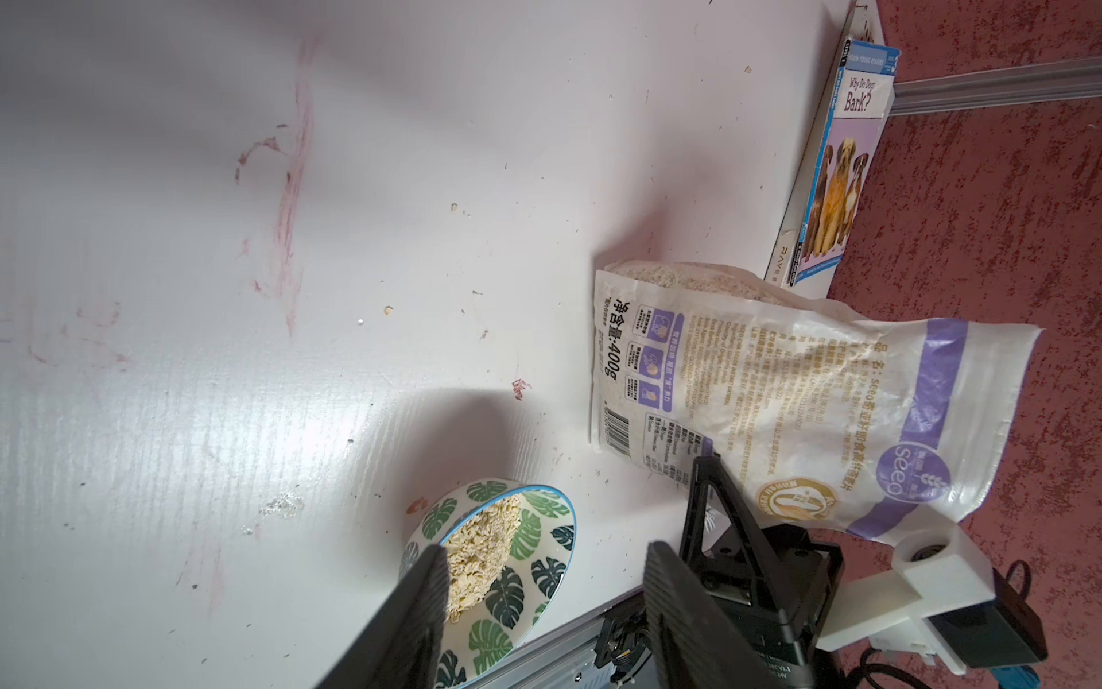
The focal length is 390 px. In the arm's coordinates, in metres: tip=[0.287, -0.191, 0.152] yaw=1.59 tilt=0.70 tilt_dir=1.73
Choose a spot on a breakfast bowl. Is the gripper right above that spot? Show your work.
Breakfast bowl: pixel (540, 520)
Spot straight below the gripper: (370, 366)
Gap right in the picture ≈ 0.081 m
Gap up in the picture ≈ -0.121 m
Picture right, in the arm's axes = (cos(yaw), sin(yaw)) = (cos(1.59), sin(1.59)) = (-0.019, 1.000)
Picture up, in the arm's axes = (-sin(yaw), cos(yaw)) = (-1.000, -0.019)
Move = gap right × picture right + gap up × picture up = 0.081 × (-0.019, 1.000) + (-0.121) × (-1.000, -0.019) = (0.119, 0.083) m
Goal = tip + move = (0.287, -0.191) + (0.119, 0.083) = (0.406, -0.108) m
Length of the move = √(0.119² + 0.083²) = 0.145 m
Lined up (within 0.02 m)? 0.145 ≥ 0.02, so no
